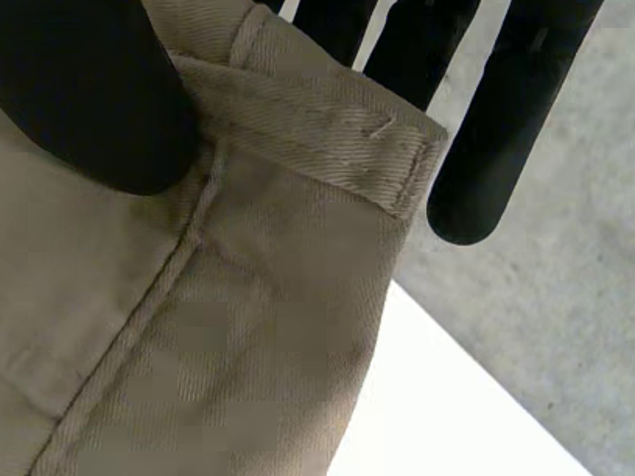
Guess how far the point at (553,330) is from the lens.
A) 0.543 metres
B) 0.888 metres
A) 0.543 metres
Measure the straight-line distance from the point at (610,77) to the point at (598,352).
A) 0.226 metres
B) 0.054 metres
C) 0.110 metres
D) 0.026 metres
A) 0.226 metres
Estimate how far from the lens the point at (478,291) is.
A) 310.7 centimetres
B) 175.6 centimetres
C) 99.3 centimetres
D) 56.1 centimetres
D) 56.1 centimetres
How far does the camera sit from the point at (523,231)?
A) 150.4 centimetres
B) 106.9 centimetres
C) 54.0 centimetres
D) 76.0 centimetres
C) 54.0 centimetres
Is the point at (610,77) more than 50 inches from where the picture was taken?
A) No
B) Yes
A) No
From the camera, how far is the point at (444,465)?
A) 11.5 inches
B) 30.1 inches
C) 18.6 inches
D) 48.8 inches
C) 18.6 inches
